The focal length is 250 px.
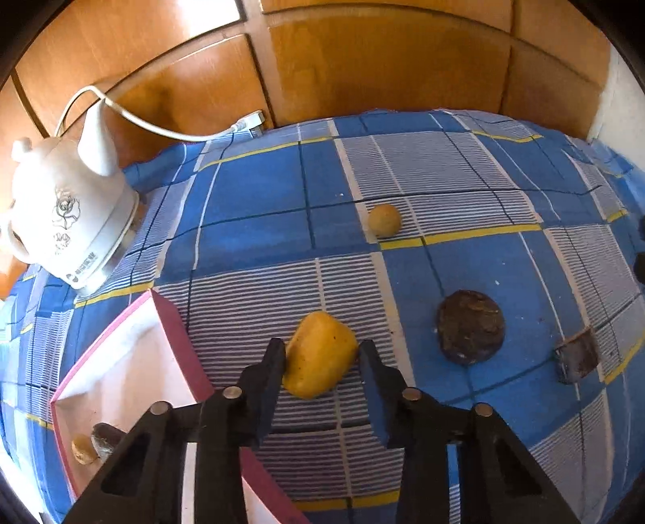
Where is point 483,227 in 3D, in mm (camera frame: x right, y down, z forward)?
(131, -43, 164)

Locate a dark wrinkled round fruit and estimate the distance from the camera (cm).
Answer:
(470, 327), 11.2 cm

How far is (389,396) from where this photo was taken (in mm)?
77

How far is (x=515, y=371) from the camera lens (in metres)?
0.112

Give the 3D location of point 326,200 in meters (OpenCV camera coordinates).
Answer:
(0.004, -0.065, 0.192)

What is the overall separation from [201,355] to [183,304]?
44mm

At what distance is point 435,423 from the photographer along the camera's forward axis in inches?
2.42

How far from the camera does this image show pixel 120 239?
197 mm

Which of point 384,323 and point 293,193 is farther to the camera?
point 293,193

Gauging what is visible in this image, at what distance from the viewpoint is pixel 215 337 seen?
145 millimetres

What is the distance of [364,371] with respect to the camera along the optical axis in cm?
10.2

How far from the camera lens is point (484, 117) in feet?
0.834

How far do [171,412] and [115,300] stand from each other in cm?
18.2

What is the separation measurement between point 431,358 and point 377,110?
32.2 cm

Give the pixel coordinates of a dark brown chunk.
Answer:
(577, 357)

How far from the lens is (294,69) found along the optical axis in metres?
0.225

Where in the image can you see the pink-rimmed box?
(169, 323)

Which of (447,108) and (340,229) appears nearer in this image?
(340,229)

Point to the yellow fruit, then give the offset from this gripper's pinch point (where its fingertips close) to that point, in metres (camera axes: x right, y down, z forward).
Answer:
(319, 355), offset (0.000, -0.001, -0.022)

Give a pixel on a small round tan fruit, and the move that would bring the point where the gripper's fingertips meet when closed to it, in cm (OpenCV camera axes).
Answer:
(385, 220), offset (4.3, -7.5, 2.8)

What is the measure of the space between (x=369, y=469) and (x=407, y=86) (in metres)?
0.413
